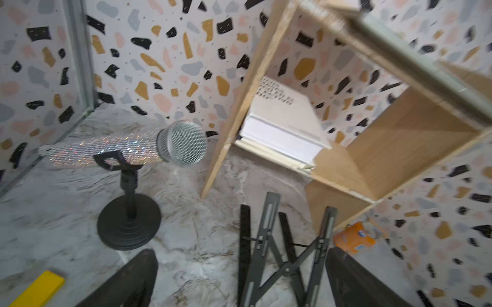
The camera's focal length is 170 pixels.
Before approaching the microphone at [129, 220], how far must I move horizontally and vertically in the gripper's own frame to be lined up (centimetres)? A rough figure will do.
left 23cm, down 17cm
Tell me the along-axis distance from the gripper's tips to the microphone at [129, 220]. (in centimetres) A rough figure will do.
around 19cm
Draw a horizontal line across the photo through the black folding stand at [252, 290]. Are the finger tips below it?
no
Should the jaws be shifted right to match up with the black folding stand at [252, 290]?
yes
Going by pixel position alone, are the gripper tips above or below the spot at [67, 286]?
above
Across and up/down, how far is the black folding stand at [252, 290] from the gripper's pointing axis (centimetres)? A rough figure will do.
right 2cm, down 25cm
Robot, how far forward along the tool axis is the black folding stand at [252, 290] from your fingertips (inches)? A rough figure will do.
around 5in
